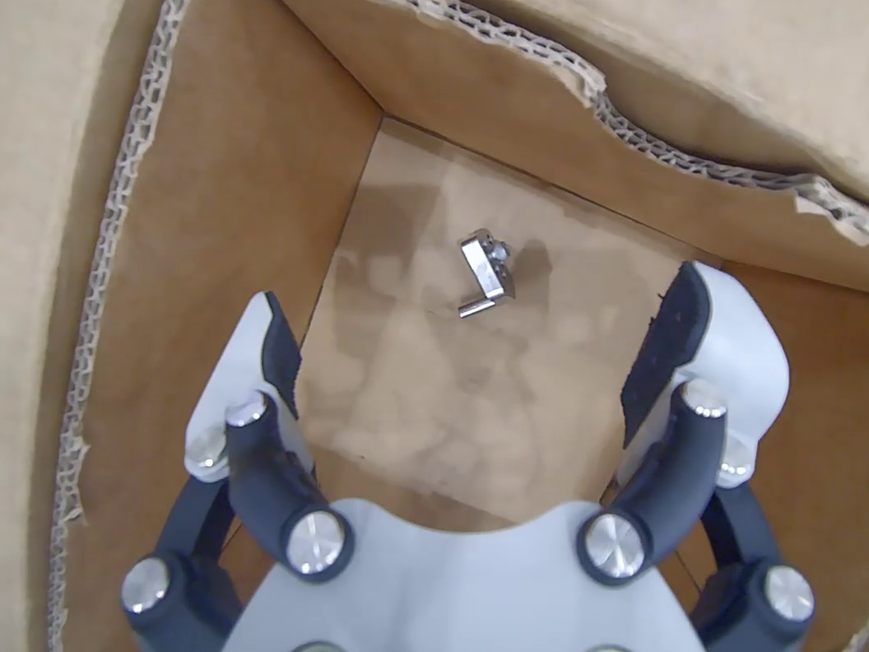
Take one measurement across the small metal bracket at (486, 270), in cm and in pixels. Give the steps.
Real size ≈ 4.5 cm
Endpoints: (486, 230), (486, 309)
Size in the image = 309 - 230 = 79 px
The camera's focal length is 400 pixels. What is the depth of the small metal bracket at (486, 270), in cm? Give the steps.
Distance = focal length * real size / size in the image = 400 * 4.5 / 79 = 22.8 cm
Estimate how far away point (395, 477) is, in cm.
25.7
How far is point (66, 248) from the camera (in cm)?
8.0
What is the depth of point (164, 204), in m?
0.098
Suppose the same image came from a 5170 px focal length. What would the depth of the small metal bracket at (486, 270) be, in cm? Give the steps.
Distance = focal length * real size / size in the image = 5170 * 4.5 / 79 = 294.5 cm
